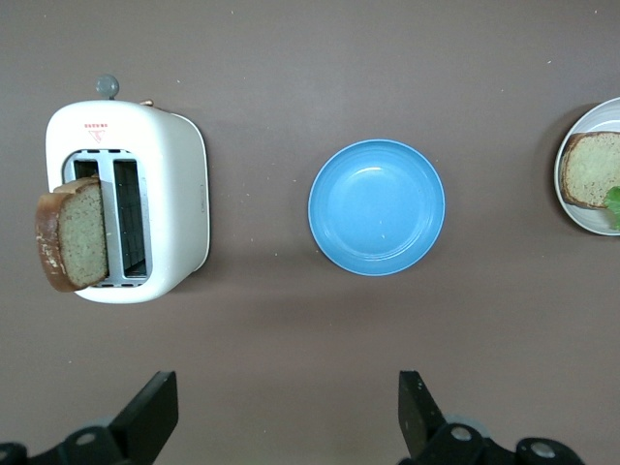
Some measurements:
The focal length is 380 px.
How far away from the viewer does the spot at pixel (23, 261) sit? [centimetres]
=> It's roughly 57.0 centimetres from the lens.
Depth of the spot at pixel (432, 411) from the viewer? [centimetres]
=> The spot at pixel (432, 411) sits about 11.7 centimetres away.
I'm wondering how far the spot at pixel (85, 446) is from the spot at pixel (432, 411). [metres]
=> ~0.100 metres
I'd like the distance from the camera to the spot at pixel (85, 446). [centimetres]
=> I'd say 10.0 centimetres.
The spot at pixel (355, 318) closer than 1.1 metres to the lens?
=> Yes.
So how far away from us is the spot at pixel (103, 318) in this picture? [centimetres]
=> Depth: 58.8 centimetres.
